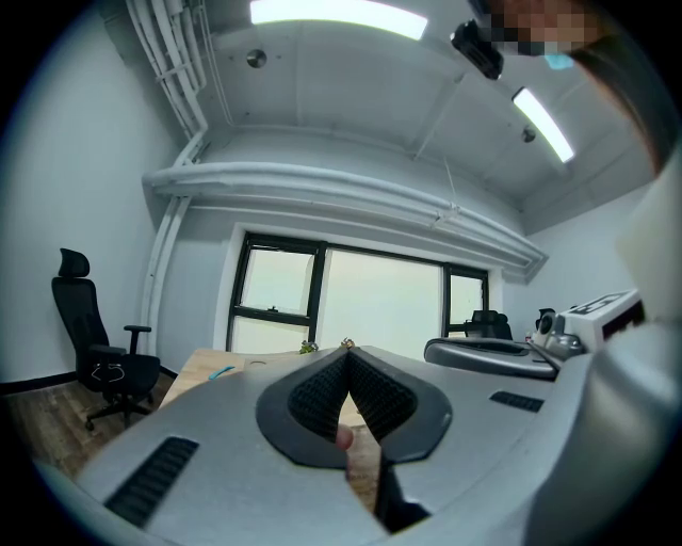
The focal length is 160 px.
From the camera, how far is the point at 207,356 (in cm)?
64.7

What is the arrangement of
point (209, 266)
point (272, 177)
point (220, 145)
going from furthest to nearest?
point (220, 145)
point (209, 266)
point (272, 177)

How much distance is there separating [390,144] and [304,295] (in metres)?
2.247

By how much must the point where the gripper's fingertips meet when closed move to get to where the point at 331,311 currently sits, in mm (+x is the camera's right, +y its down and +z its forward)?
(-125, 383, 1603)

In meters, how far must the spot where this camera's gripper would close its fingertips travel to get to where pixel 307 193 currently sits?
1.377

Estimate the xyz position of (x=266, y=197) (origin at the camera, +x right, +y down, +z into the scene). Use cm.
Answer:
(-72.7, -71.2, 138.2)

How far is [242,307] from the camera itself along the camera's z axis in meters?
1.555

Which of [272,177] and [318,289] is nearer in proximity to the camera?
[272,177]

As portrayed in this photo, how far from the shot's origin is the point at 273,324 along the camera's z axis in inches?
63.19

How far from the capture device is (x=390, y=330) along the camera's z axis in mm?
1760

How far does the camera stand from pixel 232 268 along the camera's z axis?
4.927ft

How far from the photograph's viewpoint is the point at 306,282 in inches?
68.18

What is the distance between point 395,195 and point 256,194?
1198 millimetres

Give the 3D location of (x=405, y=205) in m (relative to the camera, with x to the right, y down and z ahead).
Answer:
(0.552, -0.587, 1.305)

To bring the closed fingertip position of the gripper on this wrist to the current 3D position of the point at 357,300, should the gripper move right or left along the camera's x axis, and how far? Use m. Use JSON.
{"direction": "right", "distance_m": 0.157}

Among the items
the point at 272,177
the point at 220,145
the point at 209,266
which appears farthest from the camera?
the point at 220,145

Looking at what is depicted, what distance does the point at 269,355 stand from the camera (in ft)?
2.896

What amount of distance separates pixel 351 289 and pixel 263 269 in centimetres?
101.1

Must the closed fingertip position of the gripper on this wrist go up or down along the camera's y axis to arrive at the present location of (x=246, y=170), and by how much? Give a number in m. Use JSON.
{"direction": "up", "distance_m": 0.824}

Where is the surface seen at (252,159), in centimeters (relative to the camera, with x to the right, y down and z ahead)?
(-102.4, -127.2, 145.7)

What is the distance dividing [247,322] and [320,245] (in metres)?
1.174

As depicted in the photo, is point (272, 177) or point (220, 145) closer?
point (272, 177)

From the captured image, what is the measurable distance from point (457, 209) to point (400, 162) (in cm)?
105.9

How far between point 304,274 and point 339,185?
100.9 cm

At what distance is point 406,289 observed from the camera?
6.156 feet

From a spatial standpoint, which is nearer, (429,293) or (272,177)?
(272,177)

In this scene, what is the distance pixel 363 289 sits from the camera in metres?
1.805
